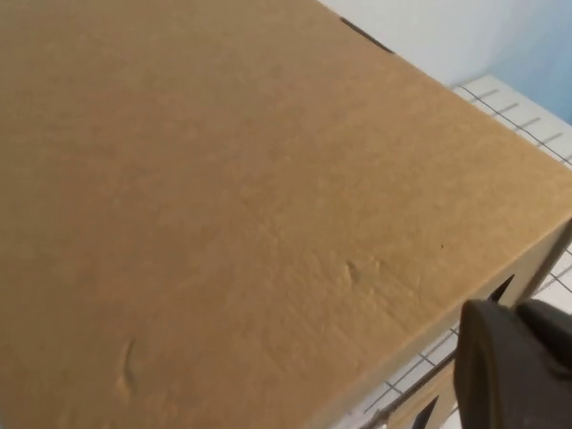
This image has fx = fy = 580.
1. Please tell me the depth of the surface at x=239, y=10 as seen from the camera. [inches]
13.5 in
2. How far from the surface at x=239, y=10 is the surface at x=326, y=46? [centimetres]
5.8 cm
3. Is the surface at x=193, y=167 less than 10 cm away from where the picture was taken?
no
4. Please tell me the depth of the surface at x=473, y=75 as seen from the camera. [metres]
0.790 m
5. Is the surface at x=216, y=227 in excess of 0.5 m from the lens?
no
